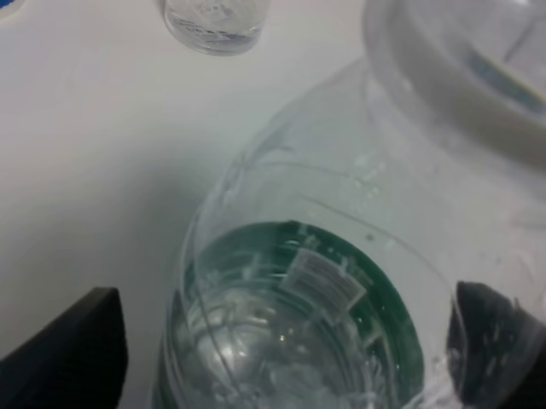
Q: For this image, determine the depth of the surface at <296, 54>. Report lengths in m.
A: 0.289 m
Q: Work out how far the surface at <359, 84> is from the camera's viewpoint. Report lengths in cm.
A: 29.0 cm
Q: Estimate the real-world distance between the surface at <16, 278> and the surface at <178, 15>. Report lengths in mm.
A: 155 mm
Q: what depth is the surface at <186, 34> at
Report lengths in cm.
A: 26.4 cm
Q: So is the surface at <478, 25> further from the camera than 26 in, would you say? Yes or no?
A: no
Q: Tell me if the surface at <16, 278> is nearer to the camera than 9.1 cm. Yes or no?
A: no
